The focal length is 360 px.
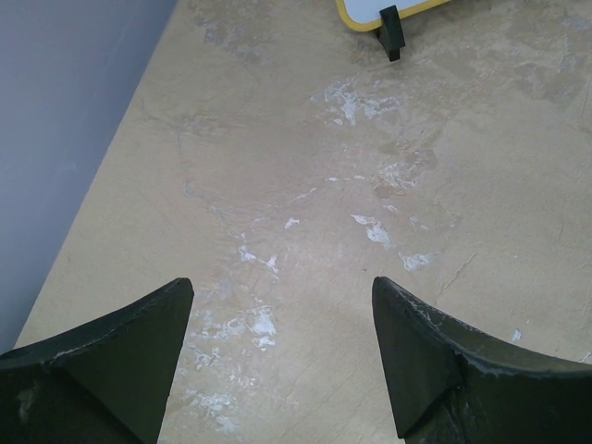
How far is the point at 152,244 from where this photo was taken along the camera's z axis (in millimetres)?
343

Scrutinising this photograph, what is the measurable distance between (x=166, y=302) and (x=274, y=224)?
0.203m

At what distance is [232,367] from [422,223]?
0.651 feet

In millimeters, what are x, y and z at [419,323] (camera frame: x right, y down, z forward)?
(31, 26, 95)

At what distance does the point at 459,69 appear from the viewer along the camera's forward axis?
11.86 inches

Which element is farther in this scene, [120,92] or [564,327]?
[120,92]

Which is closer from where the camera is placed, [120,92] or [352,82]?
[352,82]

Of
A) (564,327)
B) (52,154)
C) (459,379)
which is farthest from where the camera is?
(52,154)

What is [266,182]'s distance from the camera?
326 millimetres

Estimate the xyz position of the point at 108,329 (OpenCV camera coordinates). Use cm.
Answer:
(-4.7, 2.6, 8.7)

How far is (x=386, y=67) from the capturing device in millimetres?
317

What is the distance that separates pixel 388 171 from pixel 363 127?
4.6 centimetres

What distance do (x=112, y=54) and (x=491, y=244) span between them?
0.400 metres

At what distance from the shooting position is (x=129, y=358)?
91 mm

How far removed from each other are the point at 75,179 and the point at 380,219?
318 millimetres

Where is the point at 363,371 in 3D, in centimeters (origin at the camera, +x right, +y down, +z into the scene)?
(4.9, 11.4, 28.0)

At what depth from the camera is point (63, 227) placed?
1.244ft

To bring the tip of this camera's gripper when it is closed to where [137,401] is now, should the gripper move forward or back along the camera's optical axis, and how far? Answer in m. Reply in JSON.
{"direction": "back", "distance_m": 0.052}

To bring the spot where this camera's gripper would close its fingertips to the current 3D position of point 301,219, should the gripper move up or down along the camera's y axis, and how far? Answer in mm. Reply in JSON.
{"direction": "up", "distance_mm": 30}

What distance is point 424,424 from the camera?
0.294 ft

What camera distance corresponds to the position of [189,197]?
34.2 cm

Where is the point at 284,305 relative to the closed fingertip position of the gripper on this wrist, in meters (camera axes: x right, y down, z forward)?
(-0.005, 0.043, 0.155)

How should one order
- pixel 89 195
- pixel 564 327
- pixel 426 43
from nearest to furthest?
1. pixel 564 327
2. pixel 426 43
3. pixel 89 195

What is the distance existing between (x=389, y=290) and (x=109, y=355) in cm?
8.6

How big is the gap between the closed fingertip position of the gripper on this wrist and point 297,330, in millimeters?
162

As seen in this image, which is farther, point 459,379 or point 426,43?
point 426,43

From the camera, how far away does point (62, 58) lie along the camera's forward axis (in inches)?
12.78
